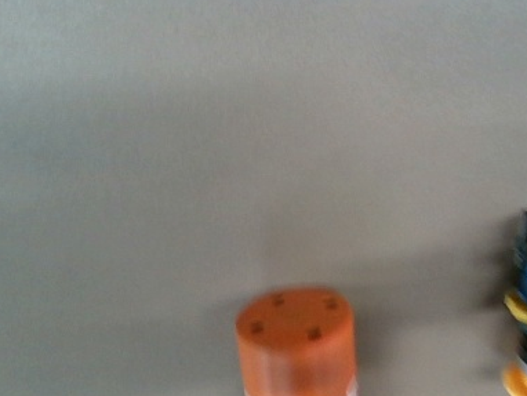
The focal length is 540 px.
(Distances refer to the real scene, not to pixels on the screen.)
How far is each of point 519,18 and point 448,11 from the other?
0.079 ft

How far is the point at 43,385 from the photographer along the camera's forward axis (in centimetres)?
24.6

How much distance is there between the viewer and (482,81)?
7.19 inches

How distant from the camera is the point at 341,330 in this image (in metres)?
0.192

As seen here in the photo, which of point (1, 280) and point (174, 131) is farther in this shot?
point (1, 280)

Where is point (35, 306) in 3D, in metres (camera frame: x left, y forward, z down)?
(0.094, 0.232, 0.046)

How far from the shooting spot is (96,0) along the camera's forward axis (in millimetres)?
189

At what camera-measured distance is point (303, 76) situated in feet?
0.620

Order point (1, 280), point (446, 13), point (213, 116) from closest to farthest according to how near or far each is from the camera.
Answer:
point (446, 13) < point (213, 116) < point (1, 280)

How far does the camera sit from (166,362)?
23.6 centimetres

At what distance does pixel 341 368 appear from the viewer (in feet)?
0.630

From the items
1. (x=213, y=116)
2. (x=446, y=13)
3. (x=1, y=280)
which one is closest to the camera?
(x=446, y=13)

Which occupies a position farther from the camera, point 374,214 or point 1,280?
point 1,280

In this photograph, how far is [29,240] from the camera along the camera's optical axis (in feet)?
0.727

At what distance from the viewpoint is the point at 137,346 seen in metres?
0.234

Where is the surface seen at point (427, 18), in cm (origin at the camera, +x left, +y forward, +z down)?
(-5.5, 17.8, -6.0)

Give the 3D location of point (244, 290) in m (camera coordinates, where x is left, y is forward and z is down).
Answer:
(0.007, 0.221, 0.038)

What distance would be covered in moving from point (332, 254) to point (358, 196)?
26 mm

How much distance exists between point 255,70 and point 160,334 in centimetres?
11.7

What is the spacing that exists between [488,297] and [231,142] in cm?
12.2

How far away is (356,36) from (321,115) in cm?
2.9

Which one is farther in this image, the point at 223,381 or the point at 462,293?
the point at 223,381

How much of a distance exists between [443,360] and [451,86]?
0.118 meters
